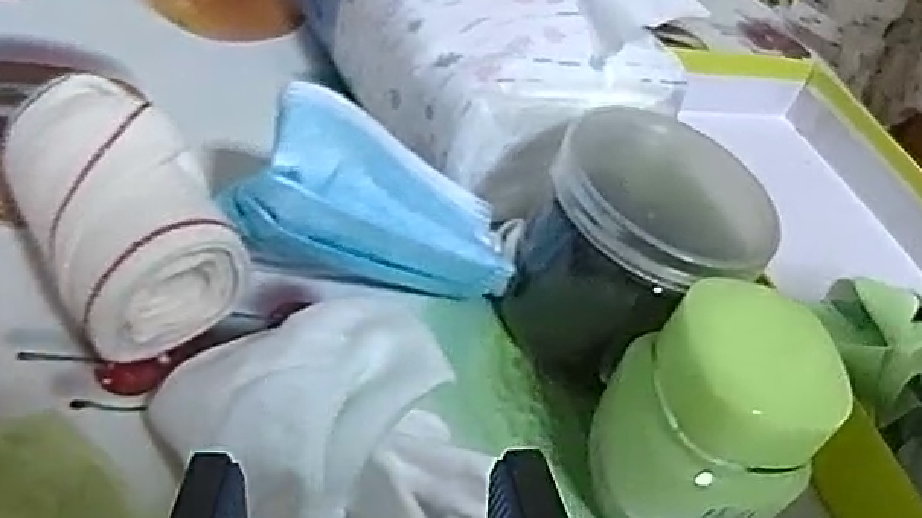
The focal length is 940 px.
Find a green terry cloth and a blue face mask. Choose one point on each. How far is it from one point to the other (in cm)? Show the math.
Green terry cloth: at (899, 360), depth ≈ 26.1 cm
Blue face mask: at (342, 201), depth ≈ 23.8 cm
Difference across the image ≈ 18.2 cm
Depth difference = 26.1 − 23.8 = 2.3 cm
Total distance = √(difference across the image² + depth difference²) = √(18.2² + 2.3²) = 18.3 cm
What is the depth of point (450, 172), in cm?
28.5
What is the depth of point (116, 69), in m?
0.324
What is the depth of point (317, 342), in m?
0.201
